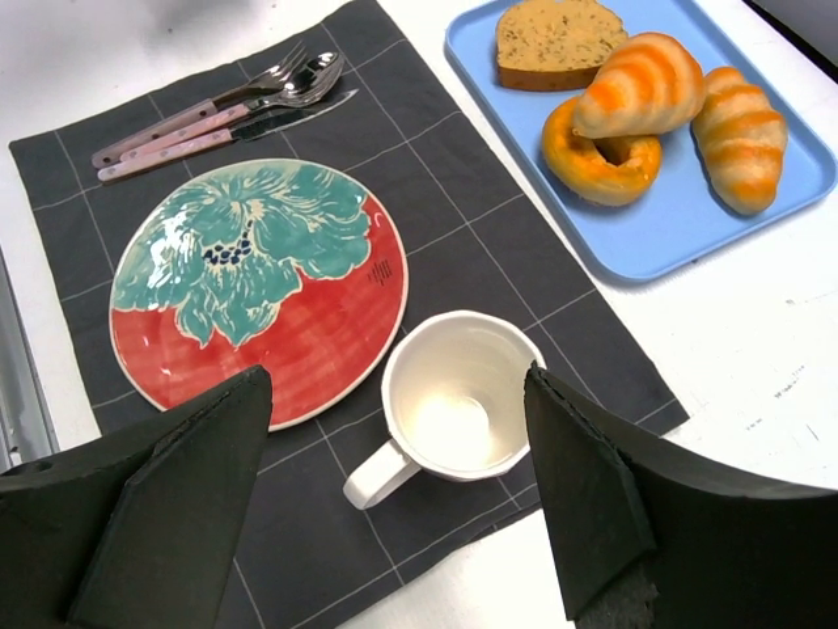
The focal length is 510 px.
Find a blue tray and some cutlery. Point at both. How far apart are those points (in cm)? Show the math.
Blue tray: at (642, 241), depth ≈ 39.7 cm
Cutlery: at (271, 79), depth ≈ 45.0 cm
Gap in the image plane ≈ 34.0 cm
Depth gap = 45.0 − 39.7 = 5.3 cm
Total distance = √(gap in the image plane² + depth gap²) = √(34.0² + 5.3²) = 34.4 cm
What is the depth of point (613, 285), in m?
0.388
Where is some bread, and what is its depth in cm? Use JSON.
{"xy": [740, 134], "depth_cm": 39.0}
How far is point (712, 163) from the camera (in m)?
0.404
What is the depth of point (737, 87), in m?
0.403
